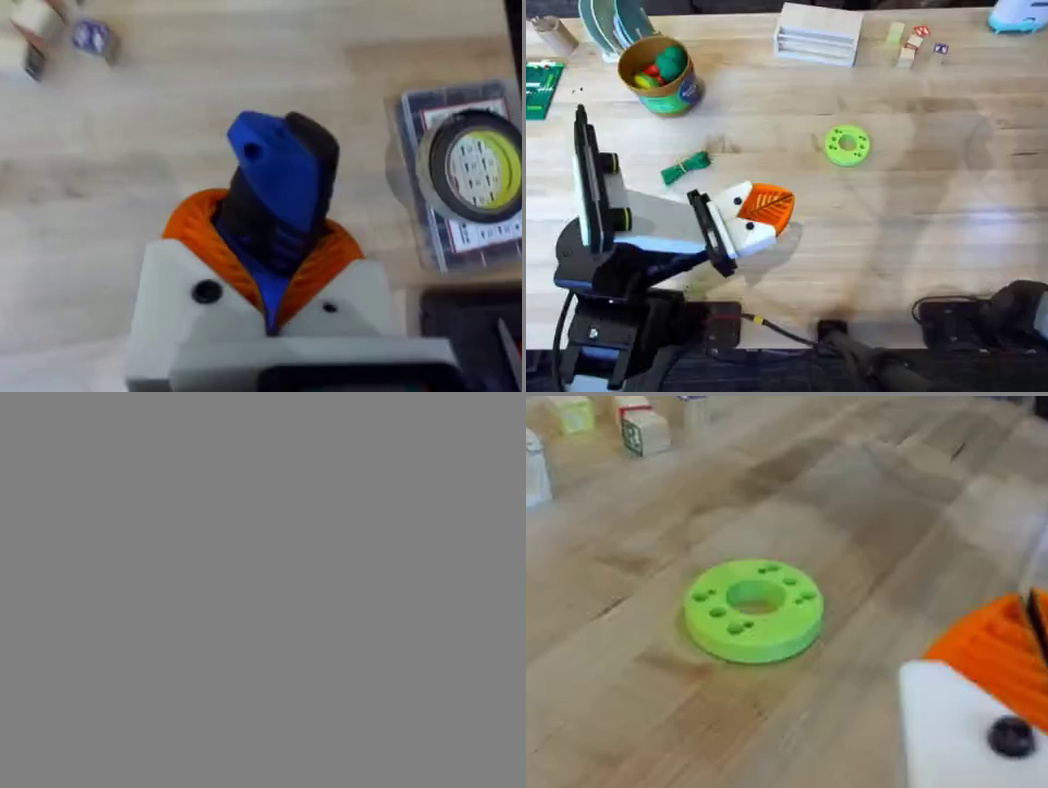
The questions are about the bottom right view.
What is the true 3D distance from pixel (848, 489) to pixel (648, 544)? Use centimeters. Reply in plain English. The actual distance between pixel (848, 489) and pixel (648, 544) is close to 19.2 centimeters.
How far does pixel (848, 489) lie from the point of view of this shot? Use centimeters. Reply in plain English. In this image, the depth of pixel (848, 489) is roughly 58.1 centimeters.
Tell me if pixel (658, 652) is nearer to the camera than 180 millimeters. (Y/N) N
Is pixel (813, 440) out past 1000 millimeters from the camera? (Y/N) N
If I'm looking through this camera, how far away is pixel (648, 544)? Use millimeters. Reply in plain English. The range from the camera to pixel (648, 544) is 492 millimeters.
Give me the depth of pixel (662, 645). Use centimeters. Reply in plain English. Pixel (662, 645) has a depth from the camera of 40.7 centimeters.
